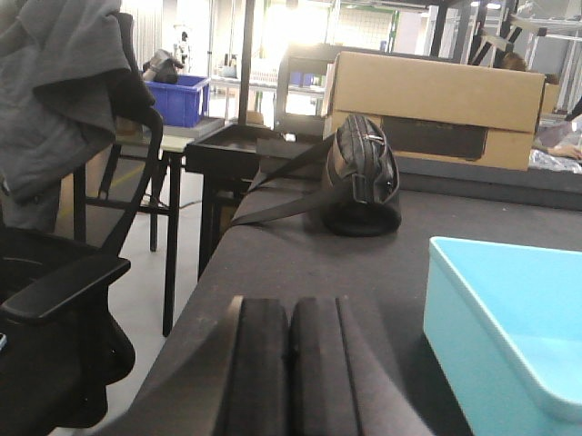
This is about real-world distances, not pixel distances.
(1) How far is pixel (392, 143) located from pixel (304, 234)?
Solution: 0.412 m
(2) Give me the range from the camera to pixel (48, 398).
Solution: 0.820 m
(3) Along the viewing direction, how far away is pixel (365, 123)?
Solution: 0.786 m
